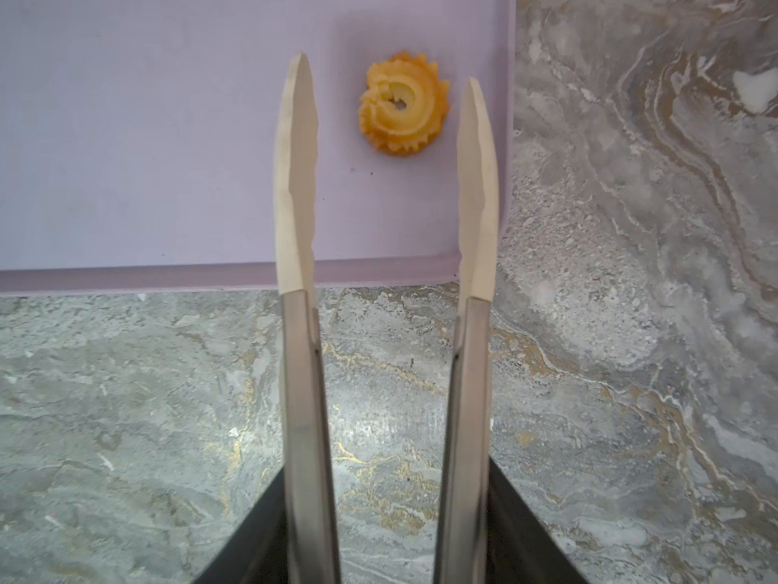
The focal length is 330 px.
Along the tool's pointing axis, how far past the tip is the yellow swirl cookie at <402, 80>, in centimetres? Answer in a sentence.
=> Ignoring sideways offset, the yellow swirl cookie at <402, 80> is ahead of the fingertips along the tool axis by 10.6 cm.
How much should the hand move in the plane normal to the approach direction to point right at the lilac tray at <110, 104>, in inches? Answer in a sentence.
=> In the gripper's frame, pointing the fingers straight at the lilac tray at <110, 104> calls for a shift of 5.6 in to the left and 3.6 in up.
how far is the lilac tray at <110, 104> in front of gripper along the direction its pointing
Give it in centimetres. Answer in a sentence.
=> The lilac tray at <110, 104> lies ahead of the gripper tips, along the gripper axis, by 11.5 cm.
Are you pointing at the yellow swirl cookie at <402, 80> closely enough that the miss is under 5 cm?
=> no
